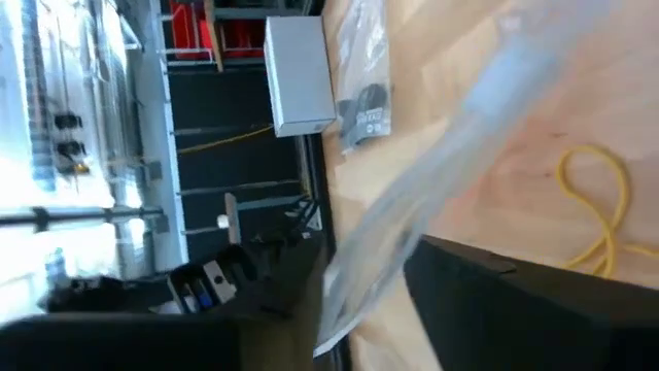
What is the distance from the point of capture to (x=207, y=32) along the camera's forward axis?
10.739 ft

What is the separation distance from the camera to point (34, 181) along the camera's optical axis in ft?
9.727

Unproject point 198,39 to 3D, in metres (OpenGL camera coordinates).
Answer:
(-1.330, 1.477, -3.292)

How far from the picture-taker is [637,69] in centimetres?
11.8

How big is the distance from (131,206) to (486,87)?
3931mm

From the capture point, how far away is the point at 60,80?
3.170 m

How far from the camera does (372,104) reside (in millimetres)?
322

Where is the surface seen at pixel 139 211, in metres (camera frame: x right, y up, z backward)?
(-2.010, -0.248, -3.456)

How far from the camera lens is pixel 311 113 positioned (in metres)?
0.479

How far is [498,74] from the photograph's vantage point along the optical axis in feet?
0.571

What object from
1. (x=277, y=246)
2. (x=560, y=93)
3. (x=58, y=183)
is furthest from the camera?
(x=58, y=183)

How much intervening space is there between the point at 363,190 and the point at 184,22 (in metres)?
3.633

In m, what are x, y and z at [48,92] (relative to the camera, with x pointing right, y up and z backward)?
(-2.713, 0.918, -3.156)

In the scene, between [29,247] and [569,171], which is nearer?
[569,171]

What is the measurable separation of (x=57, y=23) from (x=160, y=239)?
7.508 feet

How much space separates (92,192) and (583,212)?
4.045 meters

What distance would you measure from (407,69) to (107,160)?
3.870 metres

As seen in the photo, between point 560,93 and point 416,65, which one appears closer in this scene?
point 560,93

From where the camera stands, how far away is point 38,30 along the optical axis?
303.4 centimetres

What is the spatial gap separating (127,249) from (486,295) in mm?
4074

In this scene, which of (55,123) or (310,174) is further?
(55,123)

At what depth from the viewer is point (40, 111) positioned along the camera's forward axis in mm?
2984

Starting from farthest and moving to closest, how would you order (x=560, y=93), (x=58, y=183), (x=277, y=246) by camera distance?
1. (x=58, y=183)
2. (x=277, y=246)
3. (x=560, y=93)
